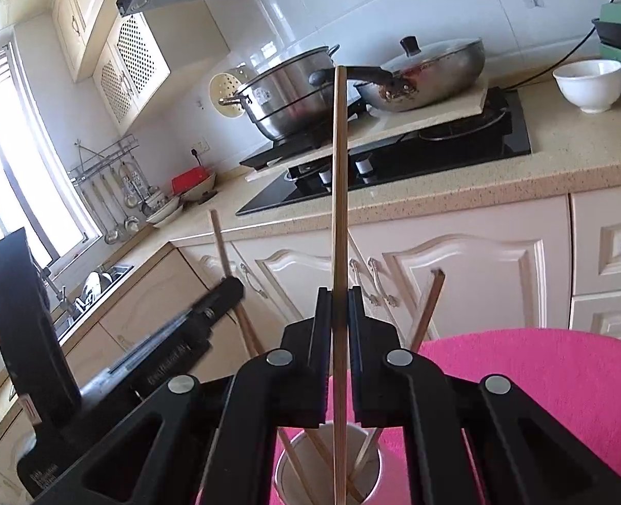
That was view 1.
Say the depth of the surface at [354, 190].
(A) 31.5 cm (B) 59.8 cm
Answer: B
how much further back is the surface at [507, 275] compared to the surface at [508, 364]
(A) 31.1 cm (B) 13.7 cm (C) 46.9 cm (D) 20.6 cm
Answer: D
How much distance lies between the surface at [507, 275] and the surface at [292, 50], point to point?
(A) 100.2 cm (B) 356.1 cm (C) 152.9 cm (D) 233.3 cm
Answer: A
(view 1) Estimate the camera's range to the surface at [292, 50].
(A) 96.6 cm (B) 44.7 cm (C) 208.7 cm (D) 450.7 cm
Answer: A
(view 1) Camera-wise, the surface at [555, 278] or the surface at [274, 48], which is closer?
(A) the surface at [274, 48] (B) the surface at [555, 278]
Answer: B
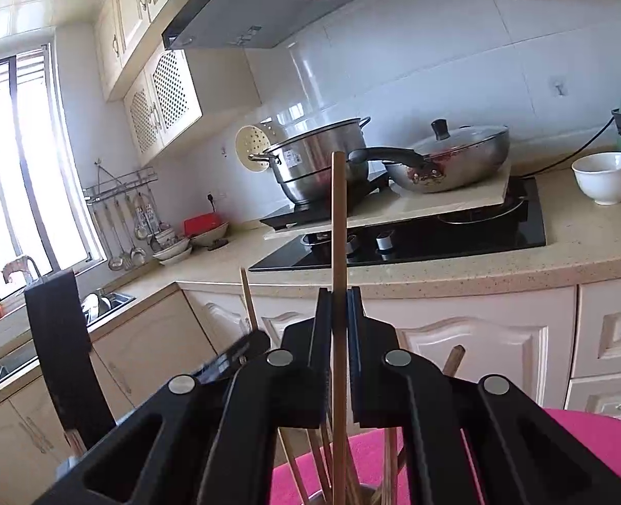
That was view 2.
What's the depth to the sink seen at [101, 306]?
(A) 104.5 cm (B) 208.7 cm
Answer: A
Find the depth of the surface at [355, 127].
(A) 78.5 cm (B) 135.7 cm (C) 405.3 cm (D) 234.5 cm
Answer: A
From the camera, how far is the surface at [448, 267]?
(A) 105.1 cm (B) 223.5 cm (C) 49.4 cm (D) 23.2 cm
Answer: C
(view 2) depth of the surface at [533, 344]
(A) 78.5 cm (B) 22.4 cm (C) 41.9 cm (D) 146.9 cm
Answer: C
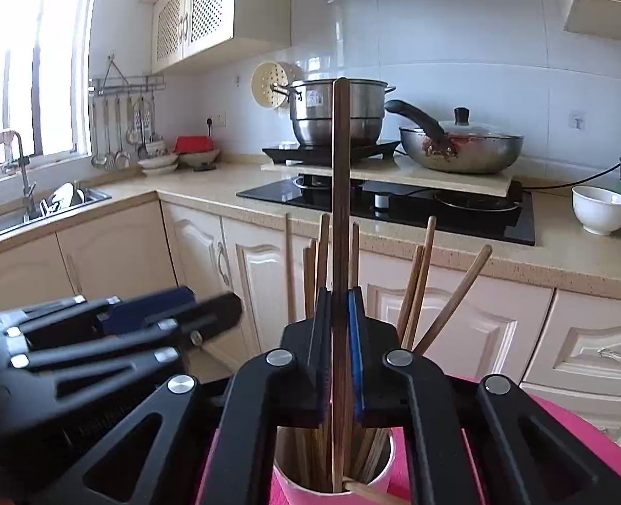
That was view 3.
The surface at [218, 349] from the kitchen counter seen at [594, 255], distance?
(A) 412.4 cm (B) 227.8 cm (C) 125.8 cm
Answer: C
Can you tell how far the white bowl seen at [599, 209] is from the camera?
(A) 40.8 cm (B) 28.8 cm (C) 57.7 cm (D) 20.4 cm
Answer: A
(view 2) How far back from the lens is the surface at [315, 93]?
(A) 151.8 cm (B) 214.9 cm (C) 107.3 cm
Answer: C
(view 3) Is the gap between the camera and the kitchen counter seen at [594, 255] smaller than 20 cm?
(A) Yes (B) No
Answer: B
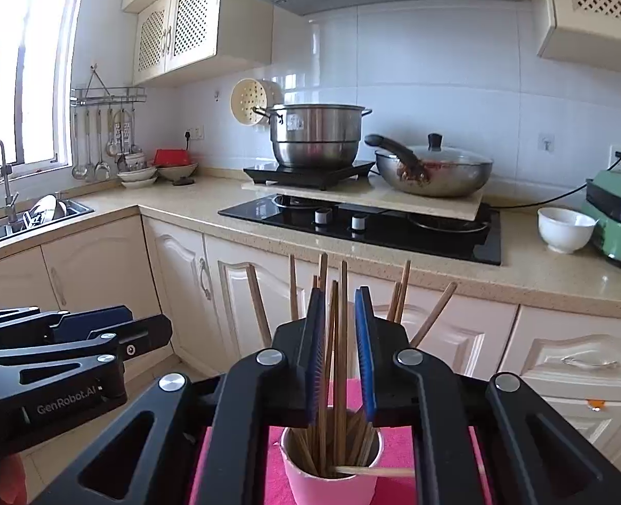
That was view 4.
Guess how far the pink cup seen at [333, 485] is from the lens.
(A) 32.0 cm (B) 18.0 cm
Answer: B
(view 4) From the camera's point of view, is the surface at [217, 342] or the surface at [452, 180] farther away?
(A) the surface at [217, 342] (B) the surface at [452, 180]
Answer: A
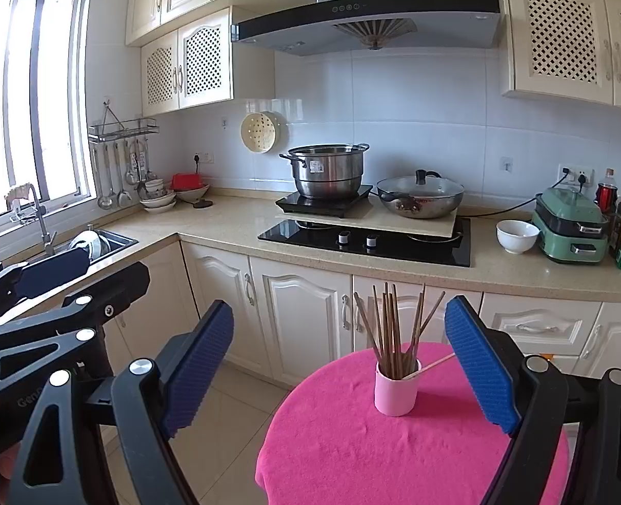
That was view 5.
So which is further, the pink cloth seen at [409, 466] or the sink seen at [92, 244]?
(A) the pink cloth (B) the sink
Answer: B
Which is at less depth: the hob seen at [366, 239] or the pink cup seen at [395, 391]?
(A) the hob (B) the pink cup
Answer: B
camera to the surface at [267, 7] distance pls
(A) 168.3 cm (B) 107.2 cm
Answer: B
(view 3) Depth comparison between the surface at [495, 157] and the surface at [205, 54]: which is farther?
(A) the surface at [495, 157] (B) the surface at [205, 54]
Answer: B
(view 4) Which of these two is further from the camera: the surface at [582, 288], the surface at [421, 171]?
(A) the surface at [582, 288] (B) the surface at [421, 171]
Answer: B
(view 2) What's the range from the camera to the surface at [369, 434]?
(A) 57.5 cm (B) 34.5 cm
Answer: B
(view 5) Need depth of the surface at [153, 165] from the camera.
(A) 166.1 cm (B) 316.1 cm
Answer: A
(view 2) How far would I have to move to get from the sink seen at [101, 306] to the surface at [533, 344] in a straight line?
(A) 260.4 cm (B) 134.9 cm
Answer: B
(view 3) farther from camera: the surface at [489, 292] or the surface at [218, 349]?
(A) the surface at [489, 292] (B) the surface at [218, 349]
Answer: B
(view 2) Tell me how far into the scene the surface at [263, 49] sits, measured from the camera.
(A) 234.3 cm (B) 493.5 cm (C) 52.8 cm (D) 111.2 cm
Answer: D
